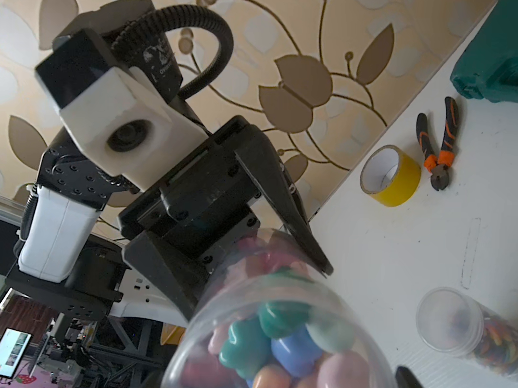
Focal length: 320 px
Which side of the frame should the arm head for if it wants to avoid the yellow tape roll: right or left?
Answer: left
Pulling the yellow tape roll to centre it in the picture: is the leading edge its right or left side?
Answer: left
